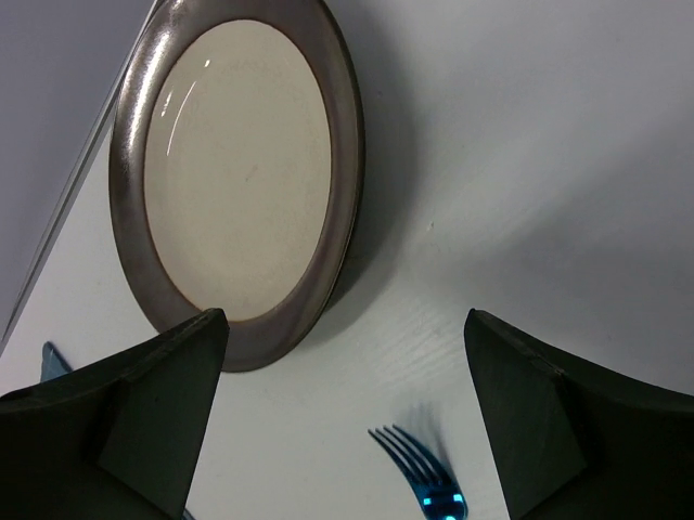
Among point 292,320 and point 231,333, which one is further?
point 231,333

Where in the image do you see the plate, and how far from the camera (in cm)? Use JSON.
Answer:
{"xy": [233, 173], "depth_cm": 27.1}

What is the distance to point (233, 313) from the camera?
27.4 cm

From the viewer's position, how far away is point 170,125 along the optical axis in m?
0.310

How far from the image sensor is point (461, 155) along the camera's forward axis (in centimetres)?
18.1

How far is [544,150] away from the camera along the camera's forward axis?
0.161 metres

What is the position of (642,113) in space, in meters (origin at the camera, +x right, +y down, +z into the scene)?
(0.101, -0.049, 0.142)

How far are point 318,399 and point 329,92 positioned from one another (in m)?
0.159

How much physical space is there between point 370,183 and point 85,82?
0.310 meters

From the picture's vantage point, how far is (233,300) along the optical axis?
0.905 feet

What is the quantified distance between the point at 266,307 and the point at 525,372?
183 millimetres

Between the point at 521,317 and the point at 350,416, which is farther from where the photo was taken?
the point at 350,416

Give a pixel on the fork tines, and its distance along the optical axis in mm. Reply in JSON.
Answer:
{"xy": [424, 471], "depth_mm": 197}

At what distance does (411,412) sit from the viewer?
20.1 centimetres

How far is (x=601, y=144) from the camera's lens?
15.0cm

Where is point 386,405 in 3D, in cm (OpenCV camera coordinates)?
(2.1, 7.2, 21.0)

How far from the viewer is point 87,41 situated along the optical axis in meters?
0.341

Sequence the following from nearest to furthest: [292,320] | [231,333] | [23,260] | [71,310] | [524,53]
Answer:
[524,53] → [292,320] → [231,333] → [71,310] → [23,260]

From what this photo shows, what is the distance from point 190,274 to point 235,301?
4.8 centimetres
